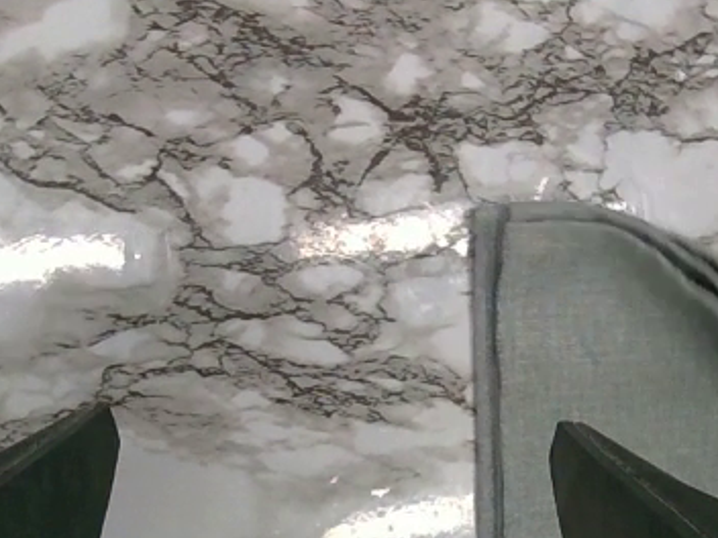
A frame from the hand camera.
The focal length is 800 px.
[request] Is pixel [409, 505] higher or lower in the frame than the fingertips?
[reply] lower
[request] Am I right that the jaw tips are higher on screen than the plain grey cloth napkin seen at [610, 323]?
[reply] no
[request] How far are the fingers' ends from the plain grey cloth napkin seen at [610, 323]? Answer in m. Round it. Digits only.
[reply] 0.17
